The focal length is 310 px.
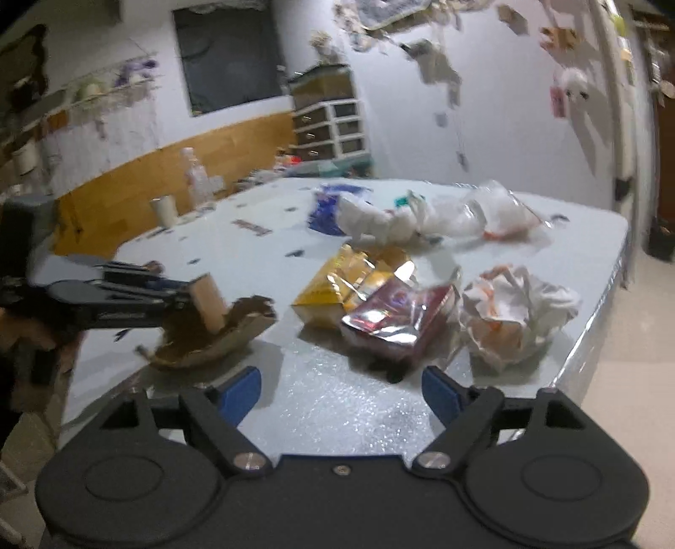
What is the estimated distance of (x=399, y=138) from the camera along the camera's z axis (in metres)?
1.281

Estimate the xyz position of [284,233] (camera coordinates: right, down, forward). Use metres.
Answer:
(-0.102, -0.102, 0.520)

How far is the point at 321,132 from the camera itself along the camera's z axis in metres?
1.359

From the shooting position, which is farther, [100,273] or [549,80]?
[549,80]

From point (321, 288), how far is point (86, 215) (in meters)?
1.711

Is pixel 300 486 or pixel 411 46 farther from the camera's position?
pixel 411 46

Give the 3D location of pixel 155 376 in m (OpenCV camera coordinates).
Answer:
(-0.167, 0.073, 0.235)

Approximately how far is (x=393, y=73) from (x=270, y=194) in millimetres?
808

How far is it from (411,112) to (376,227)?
1.087 meters

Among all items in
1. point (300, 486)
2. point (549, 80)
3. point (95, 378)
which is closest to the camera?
point (300, 486)

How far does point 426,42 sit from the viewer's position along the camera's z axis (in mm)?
862

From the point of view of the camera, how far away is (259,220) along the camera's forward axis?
64.9cm

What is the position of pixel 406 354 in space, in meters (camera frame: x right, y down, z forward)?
(0.037, 0.037, 0.186)

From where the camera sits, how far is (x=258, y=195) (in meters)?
0.953

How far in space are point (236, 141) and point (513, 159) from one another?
4.725ft

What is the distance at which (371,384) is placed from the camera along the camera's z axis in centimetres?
18.7

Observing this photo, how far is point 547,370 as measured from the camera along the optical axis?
156 millimetres

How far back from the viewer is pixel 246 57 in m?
1.471

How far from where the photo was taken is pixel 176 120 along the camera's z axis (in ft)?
4.438

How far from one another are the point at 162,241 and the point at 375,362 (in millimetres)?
766

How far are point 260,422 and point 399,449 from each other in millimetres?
86

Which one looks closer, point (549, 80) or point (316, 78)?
point (549, 80)

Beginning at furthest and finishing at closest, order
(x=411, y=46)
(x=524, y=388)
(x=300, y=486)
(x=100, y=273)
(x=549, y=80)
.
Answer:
1. (x=411, y=46)
2. (x=549, y=80)
3. (x=100, y=273)
4. (x=524, y=388)
5. (x=300, y=486)
